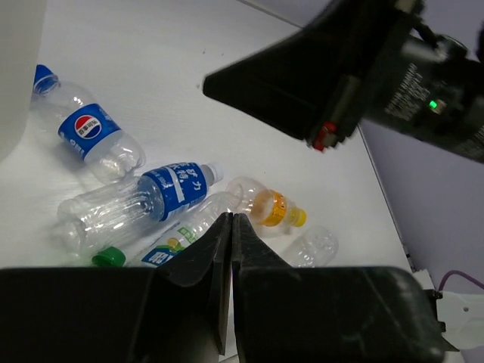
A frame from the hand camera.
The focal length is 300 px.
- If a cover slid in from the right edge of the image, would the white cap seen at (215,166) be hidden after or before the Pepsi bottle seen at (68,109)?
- before
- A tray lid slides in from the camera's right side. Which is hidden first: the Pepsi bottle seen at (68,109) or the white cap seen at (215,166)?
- the white cap
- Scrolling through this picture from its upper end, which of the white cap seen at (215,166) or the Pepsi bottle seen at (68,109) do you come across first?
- the Pepsi bottle
